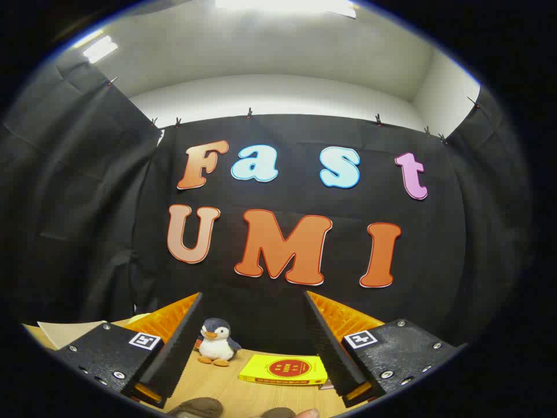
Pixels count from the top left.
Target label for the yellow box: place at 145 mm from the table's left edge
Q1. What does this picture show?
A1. A fisheye view shows an open gripper over a table with a toy penguin and a yellow box, in front of a black backdrop with colourful letters spelling "Fast UMI".

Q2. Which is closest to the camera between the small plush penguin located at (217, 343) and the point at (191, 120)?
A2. The small plush penguin located at (217, 343)

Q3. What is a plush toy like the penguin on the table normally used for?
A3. It is normally used for play, cuddling or decoration.

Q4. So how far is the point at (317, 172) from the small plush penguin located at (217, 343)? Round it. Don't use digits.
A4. Ninety centimetres

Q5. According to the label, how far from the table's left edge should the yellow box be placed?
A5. 145 mm

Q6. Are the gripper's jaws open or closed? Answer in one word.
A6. Open

